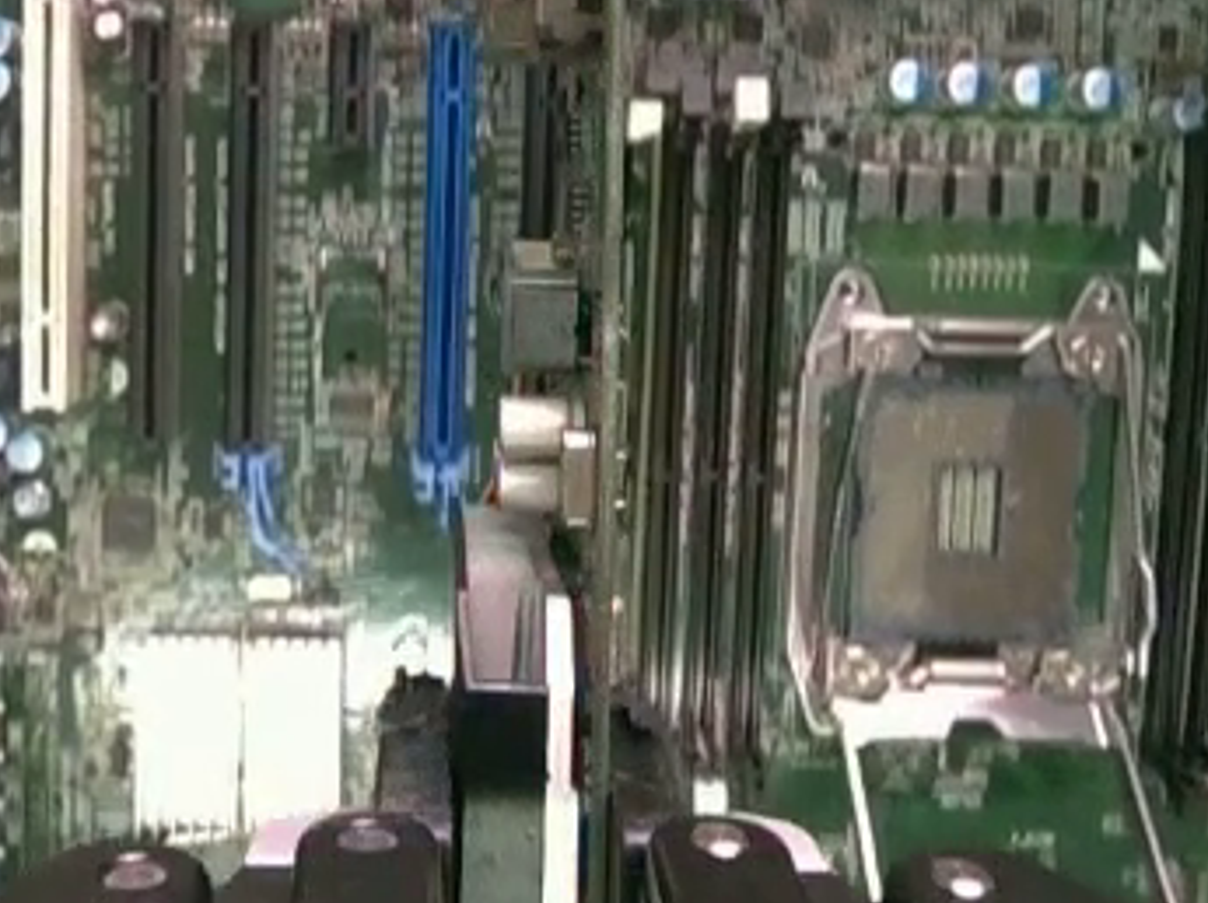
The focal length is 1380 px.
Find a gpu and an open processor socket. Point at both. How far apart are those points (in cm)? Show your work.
Gpu: at (512, 764), depth ~ 12.6 cm
Open processor socket: at (971, 495), depth ~ 30.2 cm
Difference across the image ~ 10.9 cm
Depth difference = 30.2 - 12.6 = 17.6 cm
Distance = sqrt(difference across the image**2 + depth difference**2) = sqrt(10.9**2 + 17.6**2) = 20.7 cm
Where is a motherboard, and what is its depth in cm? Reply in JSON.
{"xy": [330, 323], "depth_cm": 29.6}
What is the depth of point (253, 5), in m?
0.290
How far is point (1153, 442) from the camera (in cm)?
30.3
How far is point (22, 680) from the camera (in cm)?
30.0
